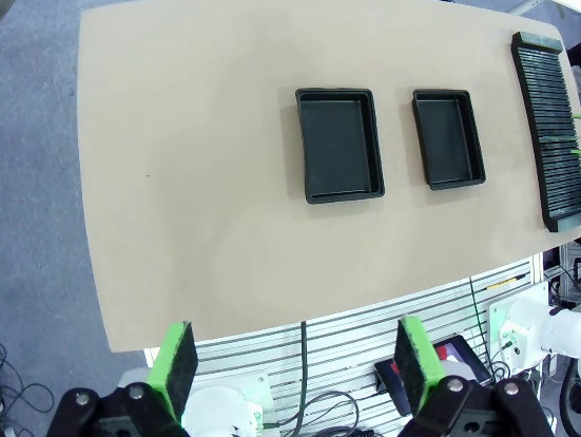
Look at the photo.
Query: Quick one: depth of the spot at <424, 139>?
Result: 0.650 metres
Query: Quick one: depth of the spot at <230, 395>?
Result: 0.701 metres
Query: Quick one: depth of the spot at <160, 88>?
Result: 0.575 metres
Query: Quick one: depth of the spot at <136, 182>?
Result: 0.567 metres
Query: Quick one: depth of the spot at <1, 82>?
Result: 1.227 metres
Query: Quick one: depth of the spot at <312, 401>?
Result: 0.770 metres
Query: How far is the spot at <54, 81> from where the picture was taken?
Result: 1.289 metres
